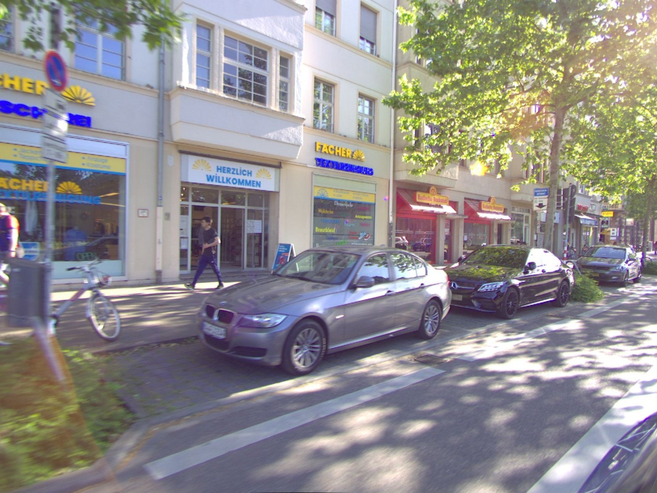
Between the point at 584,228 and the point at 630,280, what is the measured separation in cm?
2043

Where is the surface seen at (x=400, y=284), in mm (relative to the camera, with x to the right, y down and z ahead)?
(1036, 519, 5969)

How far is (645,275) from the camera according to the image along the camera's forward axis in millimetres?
19392

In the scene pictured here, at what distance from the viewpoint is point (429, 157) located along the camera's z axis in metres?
15.2

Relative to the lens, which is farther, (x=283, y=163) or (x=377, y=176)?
(x=377, y=176)

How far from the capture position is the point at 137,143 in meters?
10.1

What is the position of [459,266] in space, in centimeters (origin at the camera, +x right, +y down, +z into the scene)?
(286, 43, 916)

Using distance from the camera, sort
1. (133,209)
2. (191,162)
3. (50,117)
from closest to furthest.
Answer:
(50,117)
(133,209)
(191,162)

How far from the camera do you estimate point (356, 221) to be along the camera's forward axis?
16.0 m

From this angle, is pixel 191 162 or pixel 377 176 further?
pixel 377 176

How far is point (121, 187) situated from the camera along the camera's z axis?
33.1ft

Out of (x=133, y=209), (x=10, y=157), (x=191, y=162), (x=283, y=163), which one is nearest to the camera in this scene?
(x=10, y=157)

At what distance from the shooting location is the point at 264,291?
4914 mm

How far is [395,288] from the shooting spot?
5.85 meters

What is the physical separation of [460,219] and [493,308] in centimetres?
1383

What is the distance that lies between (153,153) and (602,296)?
13.1 meters

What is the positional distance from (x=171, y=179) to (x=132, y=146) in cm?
127

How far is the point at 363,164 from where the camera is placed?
16.0 metres

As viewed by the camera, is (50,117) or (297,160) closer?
(50,117)

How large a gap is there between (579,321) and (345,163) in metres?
9.22

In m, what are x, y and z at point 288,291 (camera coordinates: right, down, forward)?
(-0.49, 0.51, 4.87)

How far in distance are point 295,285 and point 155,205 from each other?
701 centimetres

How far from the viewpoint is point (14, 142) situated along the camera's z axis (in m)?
8.29
